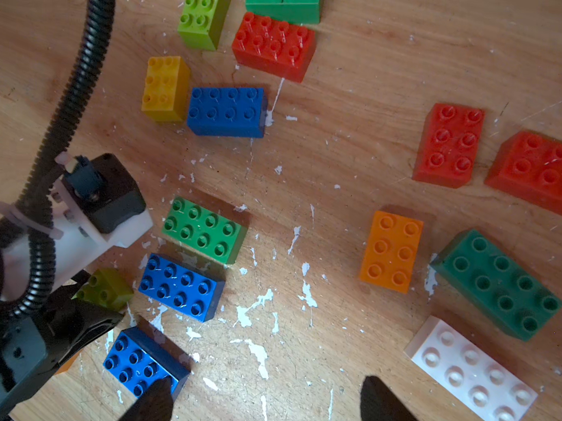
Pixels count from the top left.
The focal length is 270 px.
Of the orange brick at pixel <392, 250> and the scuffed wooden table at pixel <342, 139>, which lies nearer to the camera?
The orange brick, it seems.
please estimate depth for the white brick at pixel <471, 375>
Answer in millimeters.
The white brick at pixel <471, 375> sits about 170 millimeters away.
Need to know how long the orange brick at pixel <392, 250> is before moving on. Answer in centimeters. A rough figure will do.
around 5 centimeters
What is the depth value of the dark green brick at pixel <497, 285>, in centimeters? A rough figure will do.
Somewhere near 17 centimeters.
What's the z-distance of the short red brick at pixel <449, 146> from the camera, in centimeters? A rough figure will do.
Somewhere near 19 centimeters.
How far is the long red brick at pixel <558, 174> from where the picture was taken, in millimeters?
That's 169 millimeters.
